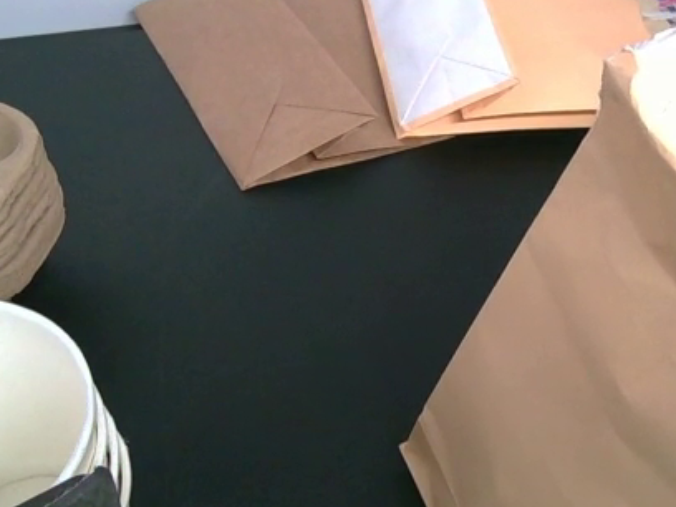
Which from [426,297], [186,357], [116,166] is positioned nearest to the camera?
[186,357]

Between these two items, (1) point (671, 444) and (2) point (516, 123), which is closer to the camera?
(1) point (671, 444)

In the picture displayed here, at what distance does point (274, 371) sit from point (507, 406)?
193 millimetres

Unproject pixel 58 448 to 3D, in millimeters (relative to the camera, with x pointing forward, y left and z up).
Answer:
(263, 109, -77)

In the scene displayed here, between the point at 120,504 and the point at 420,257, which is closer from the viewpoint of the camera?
the point at 120,504

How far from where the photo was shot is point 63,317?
40.5cm

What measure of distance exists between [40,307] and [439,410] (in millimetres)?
259

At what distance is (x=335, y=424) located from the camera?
0.369 metres

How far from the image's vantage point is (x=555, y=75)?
0.546 meters

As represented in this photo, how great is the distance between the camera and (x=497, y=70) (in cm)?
50.9

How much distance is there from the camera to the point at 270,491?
13.42 inches

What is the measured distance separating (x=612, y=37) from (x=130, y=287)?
46.9cm

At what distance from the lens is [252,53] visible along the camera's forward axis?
55.8cm

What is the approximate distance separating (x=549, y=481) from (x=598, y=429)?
0.042m

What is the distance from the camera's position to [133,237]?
1.479ft

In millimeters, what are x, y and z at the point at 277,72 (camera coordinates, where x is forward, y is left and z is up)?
(541, 47, 146)

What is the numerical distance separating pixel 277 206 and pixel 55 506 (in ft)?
1.325

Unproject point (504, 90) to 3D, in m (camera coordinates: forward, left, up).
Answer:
(0.505, -0.131, 0.128)

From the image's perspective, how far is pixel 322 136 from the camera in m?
0.495

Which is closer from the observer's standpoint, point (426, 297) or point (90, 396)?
point (90, 396)

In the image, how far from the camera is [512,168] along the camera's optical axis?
53.4cm

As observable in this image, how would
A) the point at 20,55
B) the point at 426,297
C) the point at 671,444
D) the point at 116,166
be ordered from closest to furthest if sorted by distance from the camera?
the point at 671,444, the point at 426,297, the point at 116,166, the point at 20,55

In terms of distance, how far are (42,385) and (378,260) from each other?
260 mm
